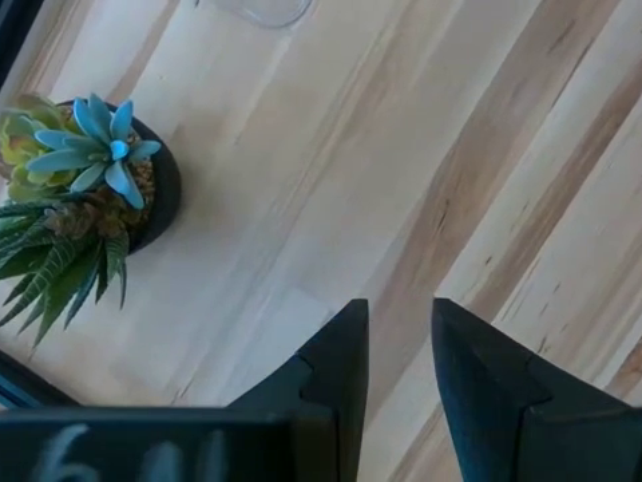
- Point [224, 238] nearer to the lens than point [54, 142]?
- no
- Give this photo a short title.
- Succulents on a wooden table
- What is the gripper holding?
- Nothing
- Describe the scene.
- A dark pot of succulents, with blue, yellow-green and striped dark green leaves, sits at the left on a light wooden surface with brown streaks. Two black gripper fingers reach in from the bottom, with open space between them. Part of a clear, rounded object is visible at the top edge.
